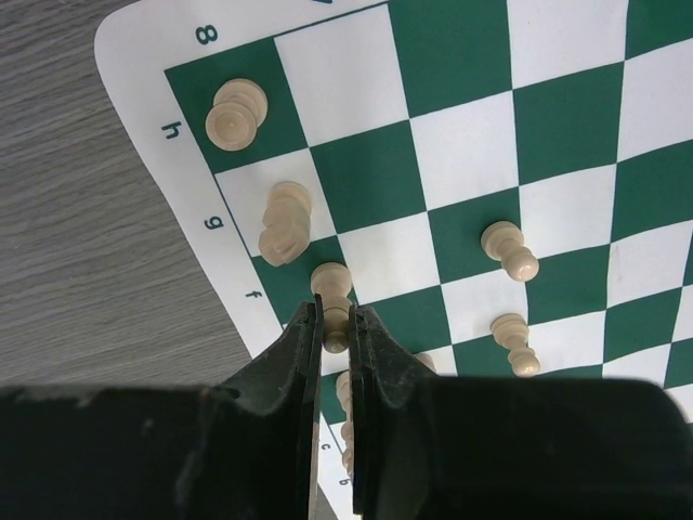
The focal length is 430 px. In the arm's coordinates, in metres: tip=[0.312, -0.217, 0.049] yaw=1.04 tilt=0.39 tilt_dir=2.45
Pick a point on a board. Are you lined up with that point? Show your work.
Board: at (429, 121)
Going straight down, the gripper lands at: (334, 280)
Error right in the picture ≈ 0.033 m
Error up in the picture ≈ 0.060 m
Picture right, in the arm's axes = (cos(yaw), sin(yaw)) = (cos(1.04), sin(1.04)) = (0.506, 0.862)
Picture up, in the arm's axes = (-sin(yaw), cos(yaw)) = (-0.862, 0.506)
Move = error right * picture right + error up * picture up = 0.033 * (0.506, 0.862) + 0.060 * (-0.862, 0.506) = (-0.035, 0.059) m
Target = tip + move = (0.312, -0.217) + (-0.035, 0.059) = (0.277, -0.158) m
Length of the move = sqrt((-0.035)^2 + 0.059^2) = 0.069 m
Lined up (within 0.02 m)? 0.069 >= 0.02, so no
